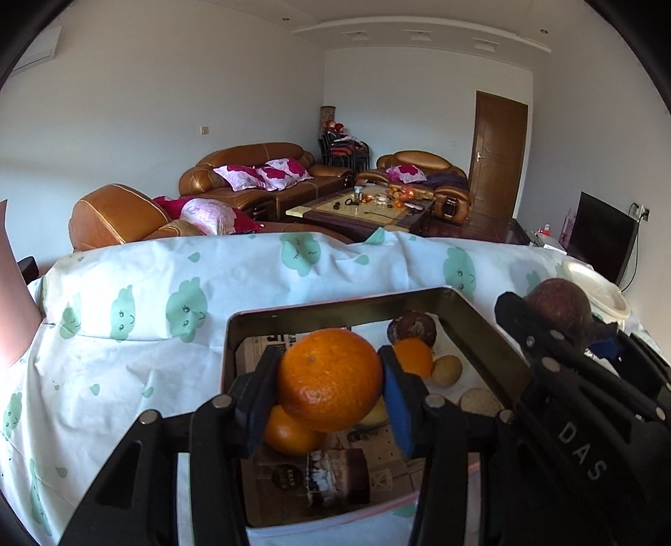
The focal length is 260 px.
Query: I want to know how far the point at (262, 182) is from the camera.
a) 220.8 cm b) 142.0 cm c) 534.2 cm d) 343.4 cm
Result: a) 220.8 cm
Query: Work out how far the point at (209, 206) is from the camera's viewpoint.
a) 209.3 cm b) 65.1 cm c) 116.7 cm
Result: c) 116.7 cm
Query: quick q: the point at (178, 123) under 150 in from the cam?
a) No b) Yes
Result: b) Yes
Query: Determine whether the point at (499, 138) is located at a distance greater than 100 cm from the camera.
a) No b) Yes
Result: b) Yes
